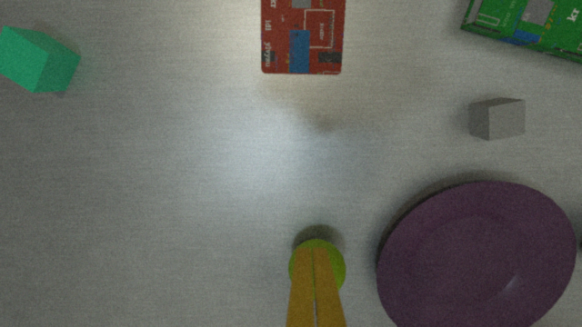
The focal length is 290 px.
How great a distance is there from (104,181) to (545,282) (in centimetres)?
35.2

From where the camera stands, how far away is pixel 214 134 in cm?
21.0

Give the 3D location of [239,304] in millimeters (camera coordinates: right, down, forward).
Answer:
(-45, 123, 254)

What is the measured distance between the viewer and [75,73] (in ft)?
0.651

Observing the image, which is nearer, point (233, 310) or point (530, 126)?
point (530, 126)

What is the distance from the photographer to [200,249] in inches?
9.36

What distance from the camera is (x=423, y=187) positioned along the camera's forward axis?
0.221 metres

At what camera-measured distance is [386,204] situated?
22.5 centimetres

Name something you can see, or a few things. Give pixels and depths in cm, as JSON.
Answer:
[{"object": "plate", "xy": [477, 259], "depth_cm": 23.4}, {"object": "cube", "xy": [497, 118], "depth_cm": 18.3}, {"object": "card", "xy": [302, 36], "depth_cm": 19.0}]

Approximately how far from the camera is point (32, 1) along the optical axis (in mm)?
186

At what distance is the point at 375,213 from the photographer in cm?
22.7

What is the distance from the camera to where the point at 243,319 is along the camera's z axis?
25.8 centimetres

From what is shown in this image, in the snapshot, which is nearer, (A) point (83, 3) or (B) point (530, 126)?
(A) point (83, 3)

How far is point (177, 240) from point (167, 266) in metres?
0.027

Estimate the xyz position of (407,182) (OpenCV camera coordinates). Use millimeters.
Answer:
(88, 14, 220)

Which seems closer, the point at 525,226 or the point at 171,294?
the point at 525,226

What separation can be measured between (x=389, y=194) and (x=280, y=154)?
89mm

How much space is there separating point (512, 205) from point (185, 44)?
0.256m
